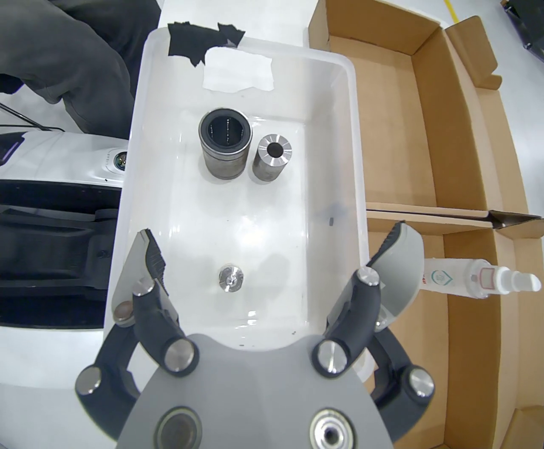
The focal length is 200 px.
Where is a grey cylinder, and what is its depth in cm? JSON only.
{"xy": [225, 133], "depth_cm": 22.9}
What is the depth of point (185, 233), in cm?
24.2
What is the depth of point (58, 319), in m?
0.406
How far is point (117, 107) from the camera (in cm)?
47.0
